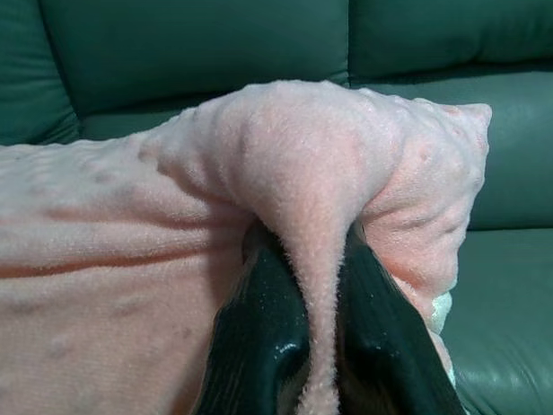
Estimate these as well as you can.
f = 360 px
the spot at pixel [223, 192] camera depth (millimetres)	100
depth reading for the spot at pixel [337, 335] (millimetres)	63
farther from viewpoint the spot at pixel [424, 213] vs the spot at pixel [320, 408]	spot at pixel [424, 213]
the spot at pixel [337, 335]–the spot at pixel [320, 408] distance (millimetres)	13
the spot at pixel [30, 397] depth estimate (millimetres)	95
